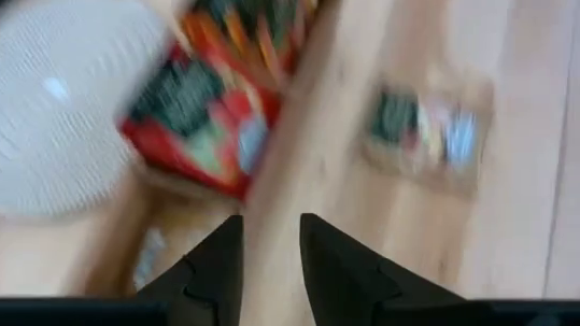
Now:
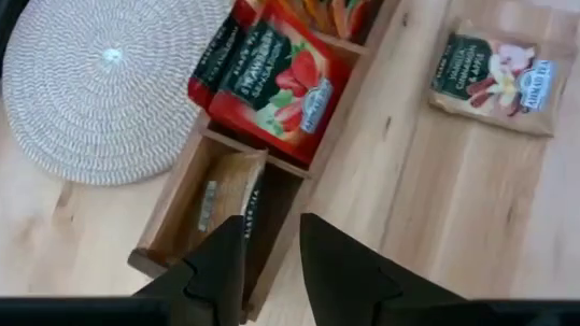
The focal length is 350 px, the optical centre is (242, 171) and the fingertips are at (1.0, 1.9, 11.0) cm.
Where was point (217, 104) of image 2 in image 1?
[146, 132]
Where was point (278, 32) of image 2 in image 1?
[209, 68]
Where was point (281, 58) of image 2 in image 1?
[211, 92]
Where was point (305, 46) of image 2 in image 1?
[237, 84]
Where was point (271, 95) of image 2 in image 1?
[201, 127]
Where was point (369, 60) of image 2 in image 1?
[303, 106]
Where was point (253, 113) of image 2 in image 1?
[180, 143]
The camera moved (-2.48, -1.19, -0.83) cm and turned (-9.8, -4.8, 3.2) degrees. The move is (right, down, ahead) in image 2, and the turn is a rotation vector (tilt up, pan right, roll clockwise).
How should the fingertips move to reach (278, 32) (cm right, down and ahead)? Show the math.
Same point in image 1: (209, 68)
Lens distortion: small
With the camera's turn undone = (209, 68) rotated by (9.8, 4.8, -3.2) degrees = (229, 1)
Shift in x = 229 − 278 = -49 px
Pixels from centre = 229 − 242 = -13 px
Depth = (focal length × move right − pixels from centre × move ahead) ÷ shift = (350 × (-2.48) − (-13) × (-0.83)) ÷ (-49) = (-868 − 10.79) ÷ (-49) = -878.79 ÷ (-49) = 17.9 cm
Right of the camera = (x − centre x) × depth ÷ focal length = (278 − 242) × 17.9 ÷ 350 = 1.8 cm
Down from the camera = (y − centre y) × depth ÷ focal length = (32 − 171) × 17.9 ÷ 350 = -7.1 cm
From the fingertips = (right, down, depth) − fingertips = (1.8, -7.1, 17.9) − (1.0, 1.9, 11.0) = (0.8, -9.0, 6.9) cm
If I closed now, would that point be between the fingertips? no
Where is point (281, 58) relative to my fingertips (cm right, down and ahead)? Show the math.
Same point in image 1: (211, 92)
Lens distortion: small
With the camera's turn undone = (211, 92) rotated by (9.8, 4.8, -3.2) degrees = (233, 28)
Shift in x = 233 − 281 = -48 px
Pixels from centre = 233 − 242 = -9 px
Depth = (focal length × move right − pixels from centre × move ahead) ÷ shift = (350 × (-2.48) − (-9) × (-0.83)) ÷ (-48) = (-868 − 7.47) ÷ (-48) = -875.47 ÷ (-48) = 18.2 cm
Right of the camera = (x − centre x) × depth ÷ focal length = (281 − 242) × 18.2 ÷ 350 = 2.0 cm
Down from the camera = (y − centre y) × depth ÷ focal length = (58 − 171) × 18.2 ÷ 350 = -5.9 cm
From the fingertips = (right, down, depth) − fingertips = (2.0, -5.9, 18.2) − (1.0, 1.9, 11.0) = (1.0, -7.8, 7.2) cm
If I closed now, would that point be between the fingertips? no
